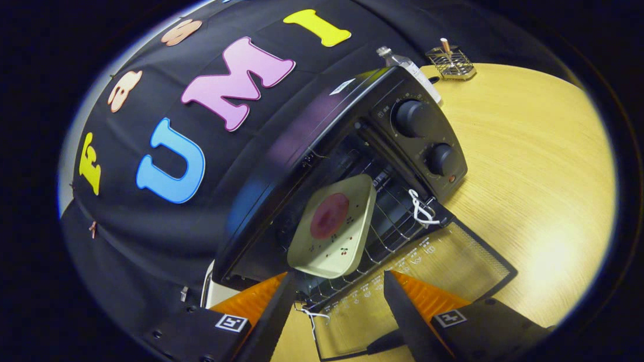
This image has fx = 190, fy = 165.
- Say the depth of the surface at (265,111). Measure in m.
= 0.601
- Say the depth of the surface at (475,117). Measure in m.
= 0.243
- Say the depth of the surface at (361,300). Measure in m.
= 0.218
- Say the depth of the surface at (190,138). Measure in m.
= 0.560
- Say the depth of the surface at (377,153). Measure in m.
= 0.156
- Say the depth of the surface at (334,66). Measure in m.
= 0.589
